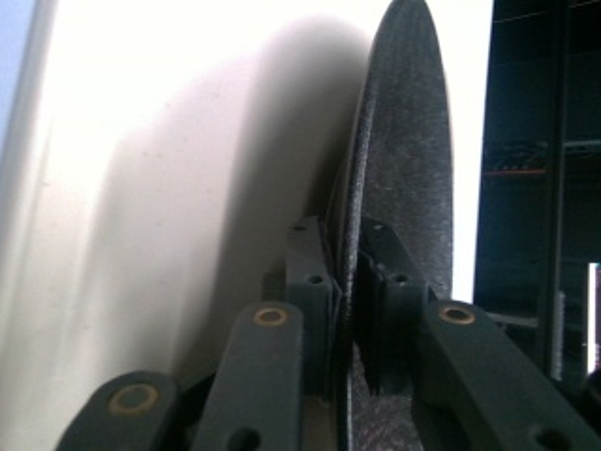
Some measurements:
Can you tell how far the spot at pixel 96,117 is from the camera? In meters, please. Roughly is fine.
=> 0.08 meters
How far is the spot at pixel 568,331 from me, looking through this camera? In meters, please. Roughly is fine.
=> 1.46 meters
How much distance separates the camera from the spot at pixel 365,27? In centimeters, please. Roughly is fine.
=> 18 centimeters
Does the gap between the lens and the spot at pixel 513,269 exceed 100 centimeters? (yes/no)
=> Yes
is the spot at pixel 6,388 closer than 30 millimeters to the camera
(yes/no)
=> No
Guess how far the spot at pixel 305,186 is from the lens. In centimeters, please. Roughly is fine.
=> 14 centimeters
